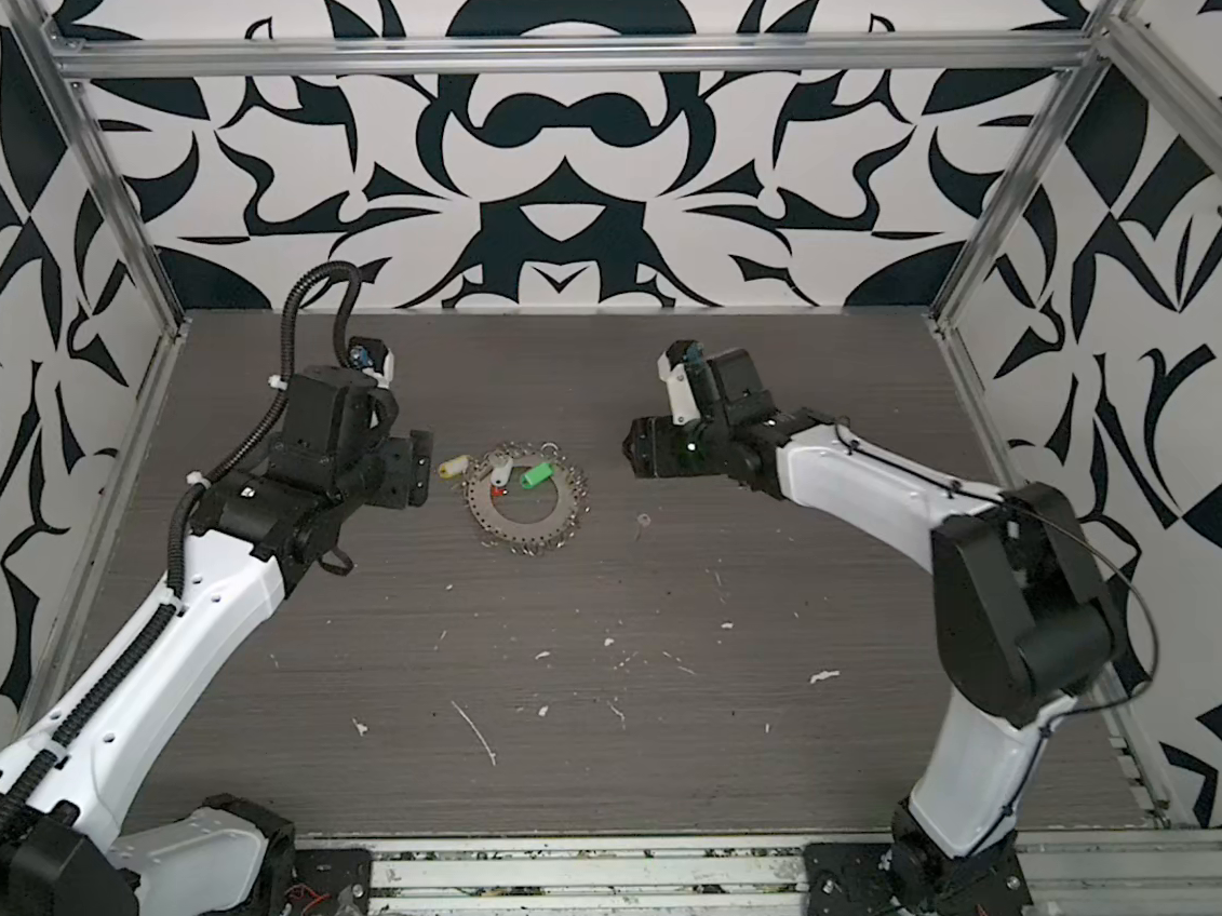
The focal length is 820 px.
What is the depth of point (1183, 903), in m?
0.76
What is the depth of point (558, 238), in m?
1.18
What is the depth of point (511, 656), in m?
0.91
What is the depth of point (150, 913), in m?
0.52
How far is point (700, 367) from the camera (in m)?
0.78
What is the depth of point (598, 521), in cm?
100.3
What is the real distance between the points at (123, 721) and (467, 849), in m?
0.47
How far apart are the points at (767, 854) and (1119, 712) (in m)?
0.46
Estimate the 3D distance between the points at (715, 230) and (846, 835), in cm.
76.3
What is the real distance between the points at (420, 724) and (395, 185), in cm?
67.5
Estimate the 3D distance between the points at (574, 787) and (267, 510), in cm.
47.8
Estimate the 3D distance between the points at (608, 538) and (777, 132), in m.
0.56
